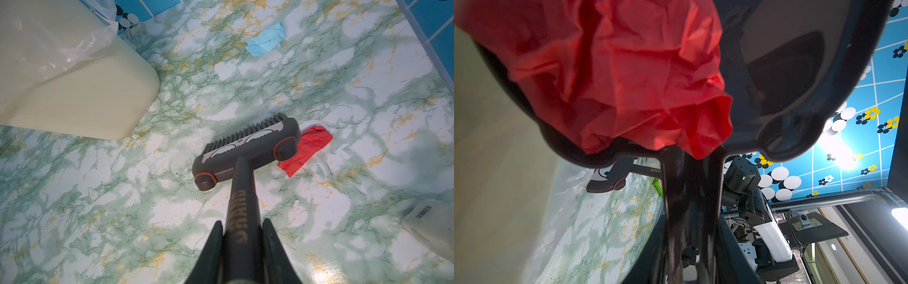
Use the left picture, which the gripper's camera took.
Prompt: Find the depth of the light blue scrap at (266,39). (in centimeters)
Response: ~29.5 cm

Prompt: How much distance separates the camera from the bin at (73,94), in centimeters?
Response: ~23.0 cm

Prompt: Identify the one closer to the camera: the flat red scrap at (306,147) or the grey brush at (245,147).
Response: The grey brush

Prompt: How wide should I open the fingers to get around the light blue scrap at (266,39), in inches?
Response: ~1.5 in

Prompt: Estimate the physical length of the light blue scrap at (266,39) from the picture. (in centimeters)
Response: ~7.3 cm

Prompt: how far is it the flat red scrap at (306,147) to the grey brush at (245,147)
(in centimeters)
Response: ~12.1 cm

